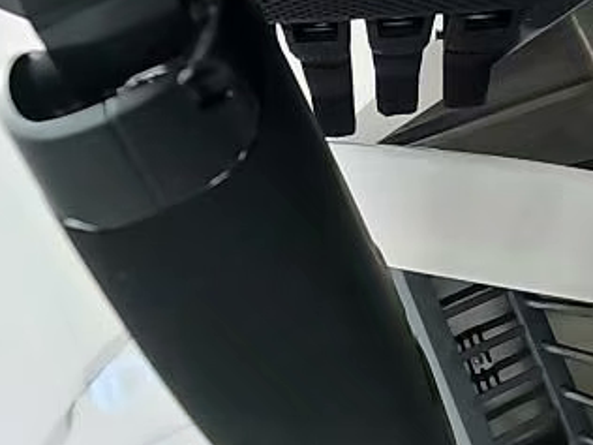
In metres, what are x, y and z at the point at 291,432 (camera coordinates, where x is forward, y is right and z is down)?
(0.081, 0.000, 0.029)

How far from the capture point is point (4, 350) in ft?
1.588

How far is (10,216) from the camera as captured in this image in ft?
1.596

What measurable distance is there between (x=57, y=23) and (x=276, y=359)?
47mm

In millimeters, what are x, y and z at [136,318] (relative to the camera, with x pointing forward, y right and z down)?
(71, -19, 11)

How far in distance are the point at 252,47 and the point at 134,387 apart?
0.478 meters

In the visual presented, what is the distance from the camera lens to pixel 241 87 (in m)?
0.060

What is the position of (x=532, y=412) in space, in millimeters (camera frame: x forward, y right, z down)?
(349, 143, 114)

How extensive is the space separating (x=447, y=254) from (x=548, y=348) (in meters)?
0.222

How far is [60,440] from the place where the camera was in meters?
0.488

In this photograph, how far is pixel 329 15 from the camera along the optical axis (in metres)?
0.086

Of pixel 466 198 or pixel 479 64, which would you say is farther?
pixel 466 198

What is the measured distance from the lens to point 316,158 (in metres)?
0.069

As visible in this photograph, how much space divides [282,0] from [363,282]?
4.0 cm

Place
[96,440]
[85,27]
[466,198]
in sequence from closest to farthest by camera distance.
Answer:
[85,27]
[466,198]
[96,440]

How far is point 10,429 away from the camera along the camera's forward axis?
0.483m

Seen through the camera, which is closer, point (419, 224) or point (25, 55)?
point (25, 55)

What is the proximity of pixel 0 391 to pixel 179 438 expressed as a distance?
14.7 cm

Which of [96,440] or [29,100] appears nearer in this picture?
[29,100]

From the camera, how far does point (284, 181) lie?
0.066 metres

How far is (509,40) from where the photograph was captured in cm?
11.5

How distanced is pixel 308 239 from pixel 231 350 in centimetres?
1.7

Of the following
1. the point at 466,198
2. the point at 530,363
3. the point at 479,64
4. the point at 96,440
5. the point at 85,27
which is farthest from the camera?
the point at 96,440
